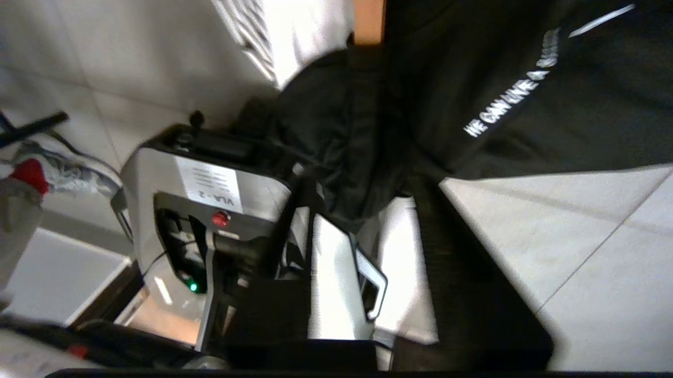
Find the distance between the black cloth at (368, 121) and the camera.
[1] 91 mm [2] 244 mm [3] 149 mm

[2] 244 mm

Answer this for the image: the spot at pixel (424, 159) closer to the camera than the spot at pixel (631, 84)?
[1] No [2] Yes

[1] No

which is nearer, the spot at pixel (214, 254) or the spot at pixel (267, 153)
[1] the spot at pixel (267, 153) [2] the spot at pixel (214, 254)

[1] the spot at pixel (267, 153)

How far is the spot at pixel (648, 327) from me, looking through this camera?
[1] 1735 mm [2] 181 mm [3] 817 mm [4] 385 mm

[3] 817 mm

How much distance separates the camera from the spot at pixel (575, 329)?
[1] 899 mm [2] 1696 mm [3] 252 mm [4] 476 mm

[1] 899 mm

